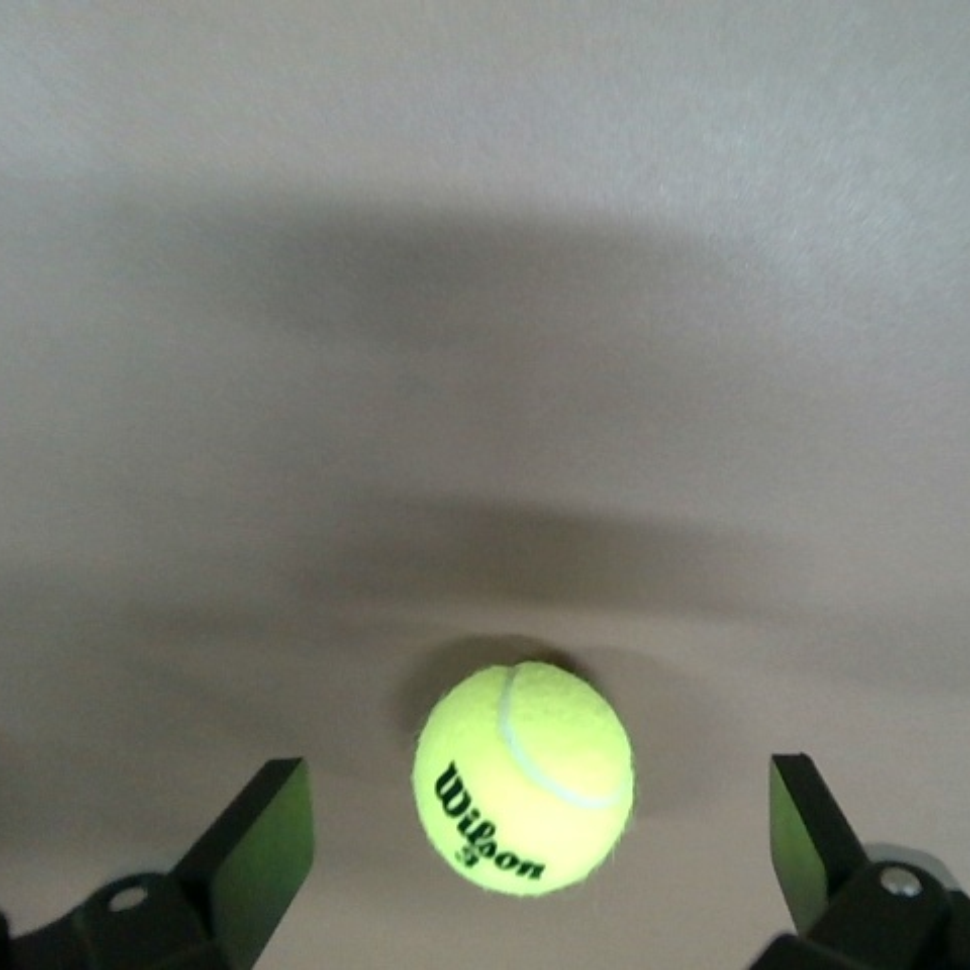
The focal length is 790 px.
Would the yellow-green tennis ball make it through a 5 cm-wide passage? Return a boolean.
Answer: False
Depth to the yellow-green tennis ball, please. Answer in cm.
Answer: 21.6
